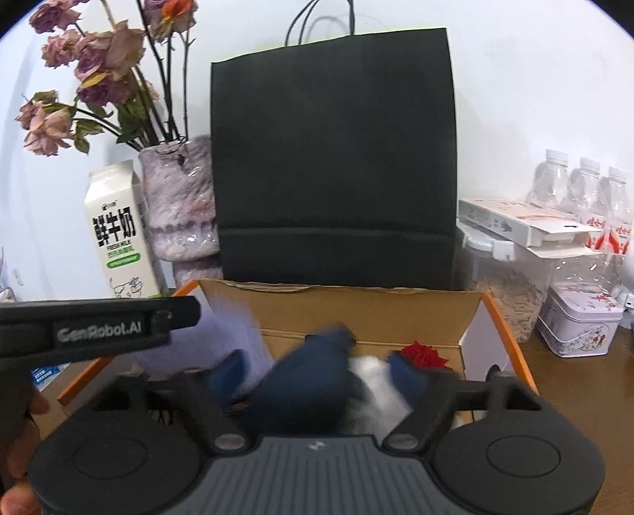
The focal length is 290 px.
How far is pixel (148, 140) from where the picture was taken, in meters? Roughly 0.280 metres.
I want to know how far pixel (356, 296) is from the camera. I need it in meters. Roughly 0.290 metres.
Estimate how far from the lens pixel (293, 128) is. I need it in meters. Roughly 0.249 metres.
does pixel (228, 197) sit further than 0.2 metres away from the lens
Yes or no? Yes.
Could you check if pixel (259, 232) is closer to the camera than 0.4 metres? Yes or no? Yes.
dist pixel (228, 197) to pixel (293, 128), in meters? Roughly 0.102 metres.
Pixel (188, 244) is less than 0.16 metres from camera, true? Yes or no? No.
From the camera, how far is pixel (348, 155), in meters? Roughly 0.247 metres.
